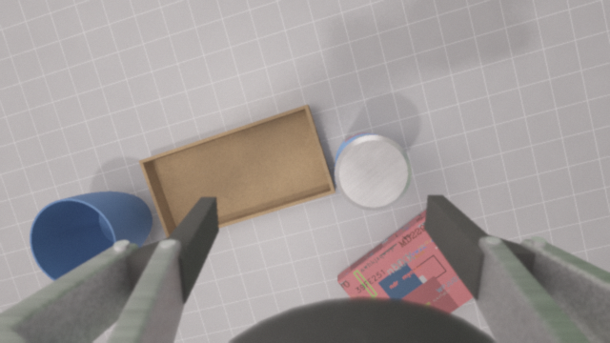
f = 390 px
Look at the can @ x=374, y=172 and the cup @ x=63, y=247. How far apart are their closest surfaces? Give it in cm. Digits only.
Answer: 22
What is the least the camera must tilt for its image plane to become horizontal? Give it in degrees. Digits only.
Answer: 8
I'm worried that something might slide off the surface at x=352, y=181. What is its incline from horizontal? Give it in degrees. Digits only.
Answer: 0
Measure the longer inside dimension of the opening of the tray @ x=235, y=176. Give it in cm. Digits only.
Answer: 20
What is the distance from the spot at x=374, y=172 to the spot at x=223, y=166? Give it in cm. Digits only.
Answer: 20
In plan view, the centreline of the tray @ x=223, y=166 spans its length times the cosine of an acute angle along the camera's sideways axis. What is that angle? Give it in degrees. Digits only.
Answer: 18
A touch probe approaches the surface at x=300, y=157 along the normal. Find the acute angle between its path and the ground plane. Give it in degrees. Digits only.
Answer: 90
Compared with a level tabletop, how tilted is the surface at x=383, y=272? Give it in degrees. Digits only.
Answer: 0
